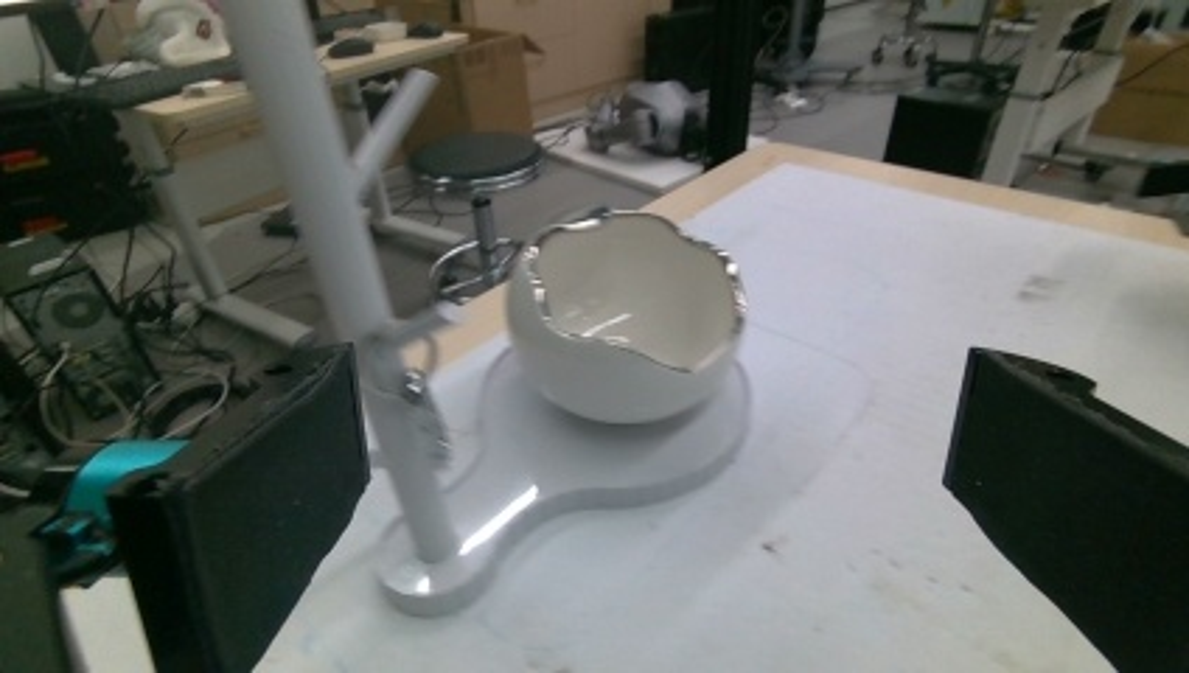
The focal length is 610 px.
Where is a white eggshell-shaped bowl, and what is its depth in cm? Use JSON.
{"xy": [626, 290], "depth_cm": 38.8}
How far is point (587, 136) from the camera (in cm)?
250.4
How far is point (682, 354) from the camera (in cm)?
37.8
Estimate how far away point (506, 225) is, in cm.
199.3
